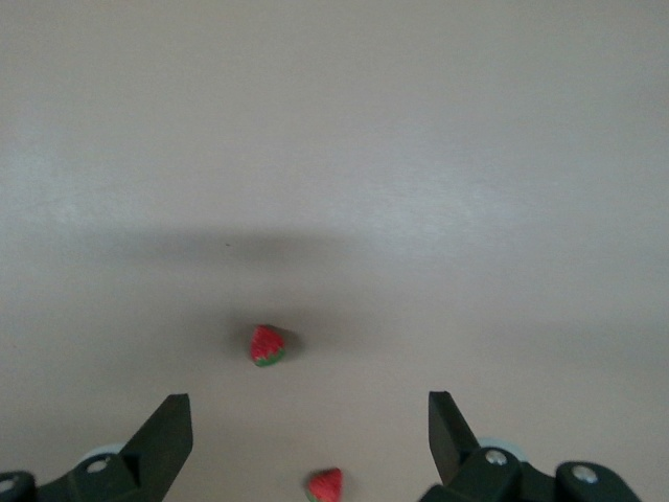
Relative to my fingertips, how far to the side is the red strawberry near (x=268, y=349)? Report lengths in inches. Roughly is fine.
left: 2
Estimate how far from the lens the red strawberry near (x=268, y=349) is. Report lengths in inches. Roughly is fine.
15
